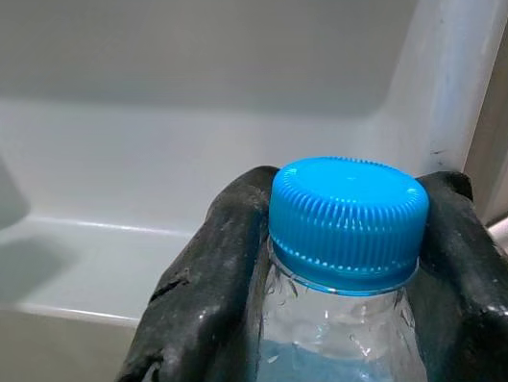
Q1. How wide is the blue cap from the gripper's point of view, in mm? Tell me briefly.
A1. Roughly 28 millimetres.

